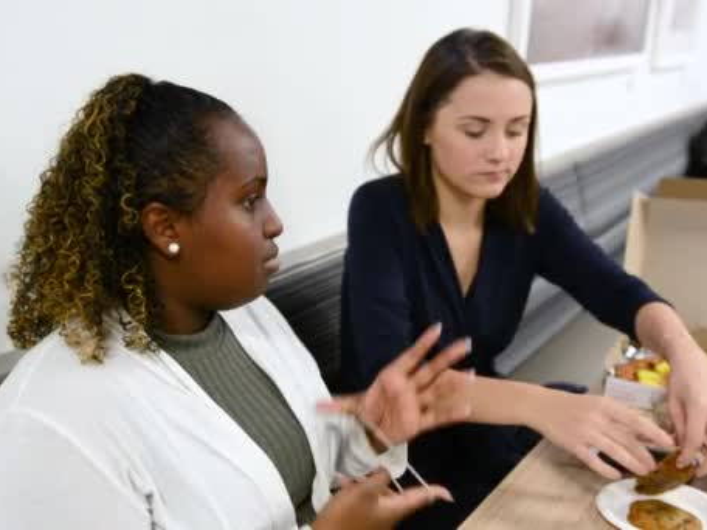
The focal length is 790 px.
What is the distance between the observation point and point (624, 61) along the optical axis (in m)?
3.41

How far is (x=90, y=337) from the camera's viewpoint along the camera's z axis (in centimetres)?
86

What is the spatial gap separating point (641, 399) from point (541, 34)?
5.97ft

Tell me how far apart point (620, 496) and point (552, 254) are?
0.58 meters

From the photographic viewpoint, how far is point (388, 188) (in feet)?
4.65

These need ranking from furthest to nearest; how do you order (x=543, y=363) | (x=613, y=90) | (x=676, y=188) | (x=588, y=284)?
(x=613, y=90) → (x=543, y=363) → (x=676, y=188) → (x=588, y=284)

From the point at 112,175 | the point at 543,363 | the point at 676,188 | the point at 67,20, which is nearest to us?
the point at 112,175

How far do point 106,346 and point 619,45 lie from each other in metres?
3.02

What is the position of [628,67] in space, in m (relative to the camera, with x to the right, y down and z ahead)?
(1.21, -0.87, 3.51)

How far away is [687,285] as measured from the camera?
1.73 meters

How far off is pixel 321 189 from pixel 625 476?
1020 millimetres

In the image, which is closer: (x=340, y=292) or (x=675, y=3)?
(x=340, y=292)

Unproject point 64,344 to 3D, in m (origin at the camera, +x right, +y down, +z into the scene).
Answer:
(-0.32, 0.09, 0.87)

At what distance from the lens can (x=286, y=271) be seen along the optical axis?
1.54 metres

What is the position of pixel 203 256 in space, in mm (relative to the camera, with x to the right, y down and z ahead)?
(-168, -10, 887)

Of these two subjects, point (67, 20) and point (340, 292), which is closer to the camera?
point (67, 20)

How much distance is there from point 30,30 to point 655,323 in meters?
1.06

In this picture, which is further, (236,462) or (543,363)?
(543,363)

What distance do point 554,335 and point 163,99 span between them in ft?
6.59

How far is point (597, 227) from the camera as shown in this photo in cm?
290

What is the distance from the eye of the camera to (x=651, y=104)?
4044 mm

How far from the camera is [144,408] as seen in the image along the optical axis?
0.87 m

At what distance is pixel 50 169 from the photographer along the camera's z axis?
89 cm
